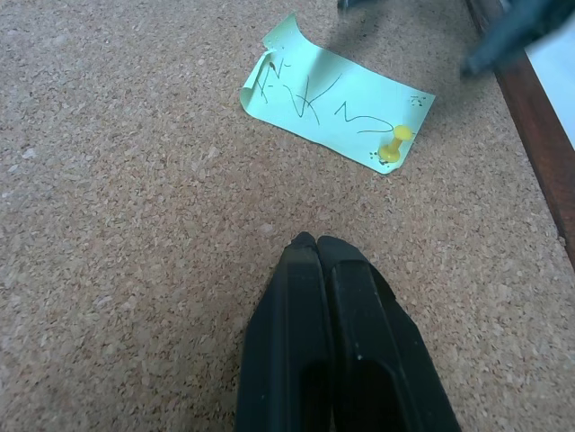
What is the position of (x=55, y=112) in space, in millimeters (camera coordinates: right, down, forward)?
(-86, -39, 129)

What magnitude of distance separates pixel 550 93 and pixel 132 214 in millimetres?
176

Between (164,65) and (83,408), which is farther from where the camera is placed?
(164,65)

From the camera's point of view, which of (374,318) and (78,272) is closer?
(374,318)

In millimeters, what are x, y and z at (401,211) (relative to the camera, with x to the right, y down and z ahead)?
(37, -2, 117)

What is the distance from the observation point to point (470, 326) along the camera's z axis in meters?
0.098

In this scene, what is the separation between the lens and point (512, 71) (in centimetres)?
16.1

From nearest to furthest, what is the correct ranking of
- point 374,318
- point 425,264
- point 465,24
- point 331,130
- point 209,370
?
point 374,318
point 209,370
point 425,264
point 331,130
point 465,24

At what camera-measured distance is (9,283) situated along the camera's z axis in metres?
0.094

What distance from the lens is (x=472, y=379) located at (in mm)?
91

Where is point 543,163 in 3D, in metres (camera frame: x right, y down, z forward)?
(0.095, -0.021, 0.131)

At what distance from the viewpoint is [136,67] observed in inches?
5.72

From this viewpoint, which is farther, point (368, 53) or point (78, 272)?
point (368, 53)

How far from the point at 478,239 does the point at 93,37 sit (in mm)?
176

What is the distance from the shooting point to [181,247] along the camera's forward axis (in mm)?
104

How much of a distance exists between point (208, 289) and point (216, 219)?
2.3 cm

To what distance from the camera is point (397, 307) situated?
72mm

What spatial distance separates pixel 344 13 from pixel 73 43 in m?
0.129

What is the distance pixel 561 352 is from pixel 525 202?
5.1cm

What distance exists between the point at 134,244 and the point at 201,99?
0.214 feet

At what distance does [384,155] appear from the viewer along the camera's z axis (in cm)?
12.9

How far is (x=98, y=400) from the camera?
0.082 meters

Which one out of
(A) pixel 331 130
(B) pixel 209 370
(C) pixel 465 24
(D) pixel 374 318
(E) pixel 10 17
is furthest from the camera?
(C) pixel 465 24
